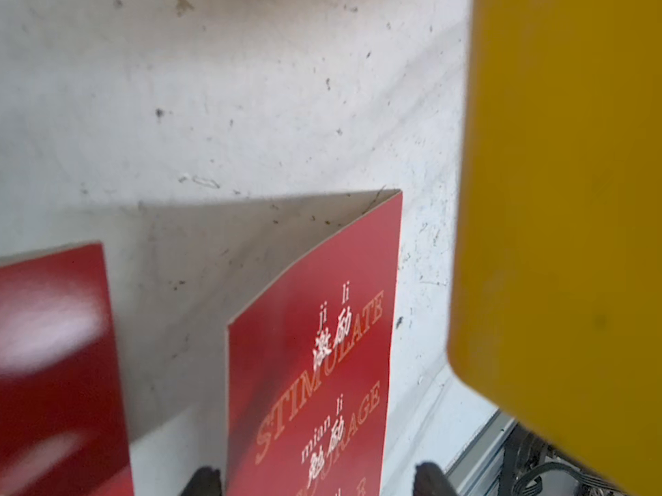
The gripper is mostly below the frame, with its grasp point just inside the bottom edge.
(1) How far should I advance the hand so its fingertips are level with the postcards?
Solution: About 4.0 cm, forward only.
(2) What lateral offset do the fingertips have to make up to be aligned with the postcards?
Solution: Best guess: 0.1 cm to the right.
